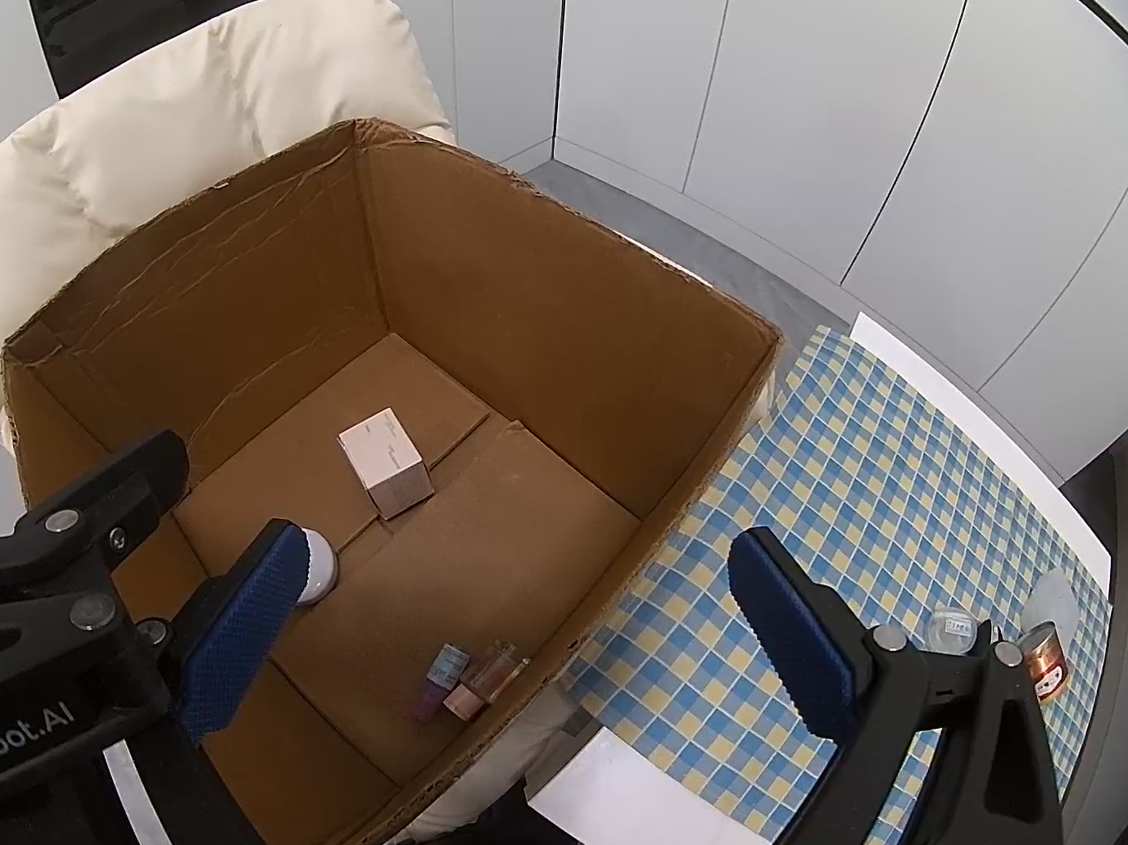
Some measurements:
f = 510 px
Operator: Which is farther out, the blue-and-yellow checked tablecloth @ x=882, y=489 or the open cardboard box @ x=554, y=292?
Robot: the blue-and-yellow checked tablecloth
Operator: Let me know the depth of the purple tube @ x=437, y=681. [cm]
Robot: about 27 centimeters
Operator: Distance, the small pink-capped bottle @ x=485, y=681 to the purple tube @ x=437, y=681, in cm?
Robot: about 3 centimeters
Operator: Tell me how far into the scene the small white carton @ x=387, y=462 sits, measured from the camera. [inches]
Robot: about 13 inches
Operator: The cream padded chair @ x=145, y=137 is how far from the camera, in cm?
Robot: about 28 centimeters
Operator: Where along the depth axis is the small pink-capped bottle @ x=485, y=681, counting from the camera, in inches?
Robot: about 11 inches
